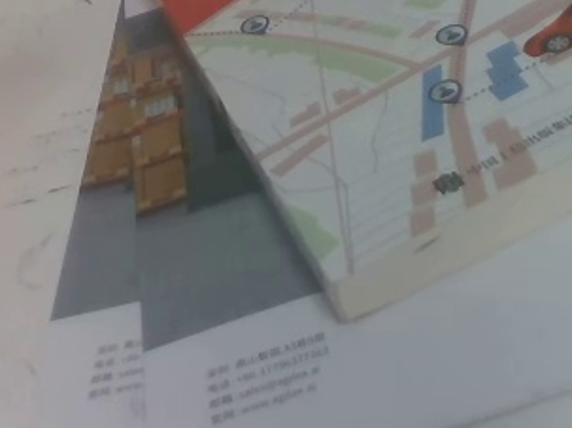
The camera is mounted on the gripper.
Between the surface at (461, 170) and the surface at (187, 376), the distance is 4 inches.
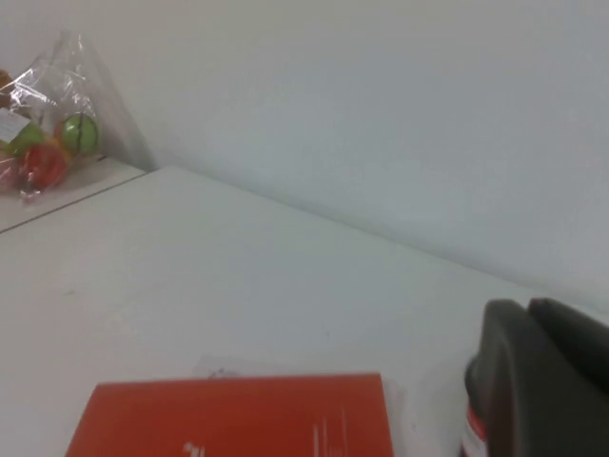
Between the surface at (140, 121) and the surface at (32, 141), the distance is 7 inches.
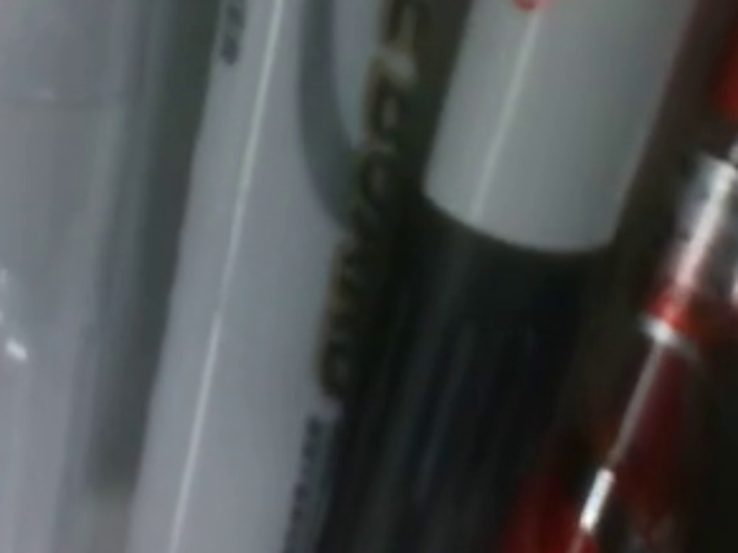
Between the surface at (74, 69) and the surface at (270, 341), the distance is 1 inch.
